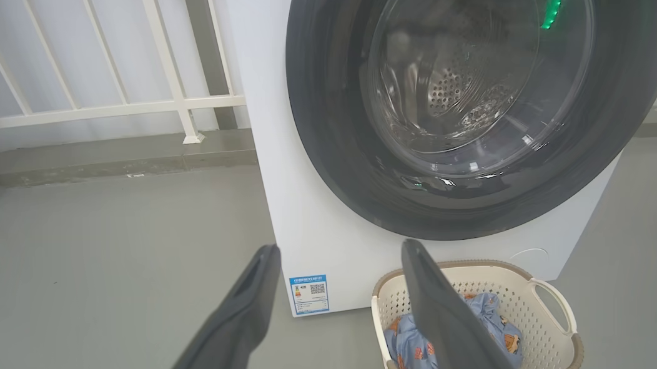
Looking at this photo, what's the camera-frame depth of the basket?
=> 45.3 cm
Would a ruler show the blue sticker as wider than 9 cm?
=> Nope
